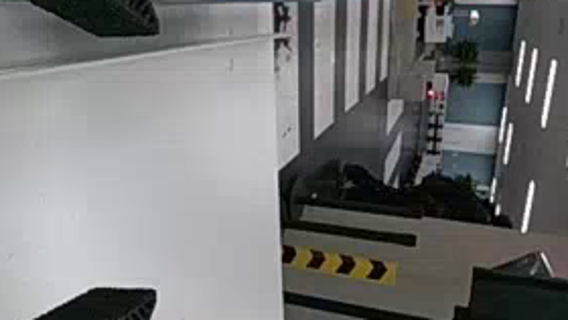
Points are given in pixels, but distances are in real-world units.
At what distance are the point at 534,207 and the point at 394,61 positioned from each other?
3946 mm

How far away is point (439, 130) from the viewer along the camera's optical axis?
1443.9 cm

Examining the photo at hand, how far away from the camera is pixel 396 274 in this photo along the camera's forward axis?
2.557 metres

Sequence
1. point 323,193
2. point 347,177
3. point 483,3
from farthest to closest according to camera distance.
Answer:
point 483,3, point 347,177, point 323,193

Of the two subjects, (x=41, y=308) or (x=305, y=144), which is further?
(x=305, y=144)

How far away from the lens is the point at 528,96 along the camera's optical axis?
967.7 centimetres

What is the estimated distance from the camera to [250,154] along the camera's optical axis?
0.666m

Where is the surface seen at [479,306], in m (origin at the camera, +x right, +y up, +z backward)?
(0.774, -0.582, -1.668)

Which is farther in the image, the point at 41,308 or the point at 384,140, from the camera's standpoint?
the point at 384,140

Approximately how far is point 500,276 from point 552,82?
7224 mm

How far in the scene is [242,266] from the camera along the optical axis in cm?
67.9

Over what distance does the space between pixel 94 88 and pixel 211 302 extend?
344 mm

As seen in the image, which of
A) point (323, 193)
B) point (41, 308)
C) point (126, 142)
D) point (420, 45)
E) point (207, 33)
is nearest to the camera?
point (41, 308)

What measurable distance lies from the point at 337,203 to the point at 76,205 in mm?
2700

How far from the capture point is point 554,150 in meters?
6.804

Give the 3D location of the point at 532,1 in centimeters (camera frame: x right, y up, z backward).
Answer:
(626.5, 403.0, -1053.5)

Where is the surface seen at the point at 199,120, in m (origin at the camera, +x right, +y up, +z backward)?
(-0.098, 0.047, -0.532)

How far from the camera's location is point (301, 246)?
2.860 meters

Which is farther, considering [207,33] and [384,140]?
[384,140]

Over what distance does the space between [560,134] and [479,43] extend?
825.7 centimetres

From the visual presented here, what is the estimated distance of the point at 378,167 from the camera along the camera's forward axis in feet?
21.263

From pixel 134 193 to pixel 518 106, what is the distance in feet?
40.448

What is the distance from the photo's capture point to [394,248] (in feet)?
9.180
